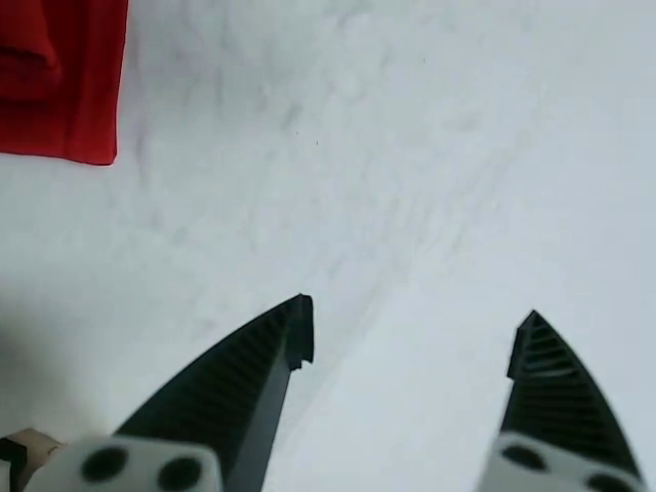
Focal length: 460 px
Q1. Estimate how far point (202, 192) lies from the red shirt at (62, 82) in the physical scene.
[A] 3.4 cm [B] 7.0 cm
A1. [B] 7.0 cm

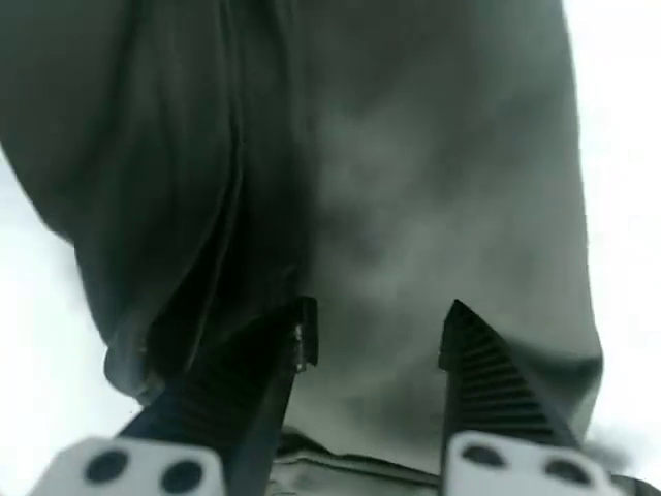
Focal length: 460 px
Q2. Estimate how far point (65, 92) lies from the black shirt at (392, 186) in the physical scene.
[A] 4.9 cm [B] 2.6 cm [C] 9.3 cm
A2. [C] 9.3 cm

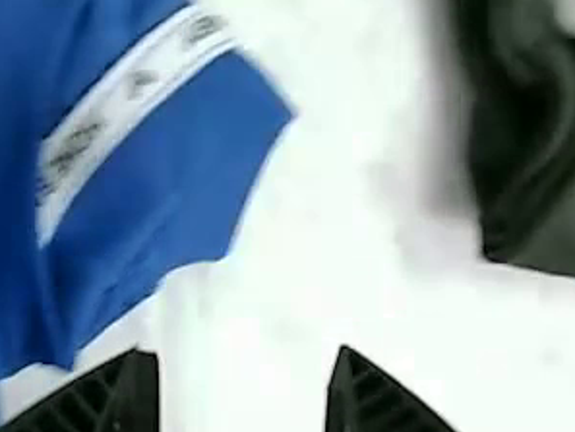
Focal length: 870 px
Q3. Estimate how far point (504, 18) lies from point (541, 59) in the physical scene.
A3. 1.1 cm

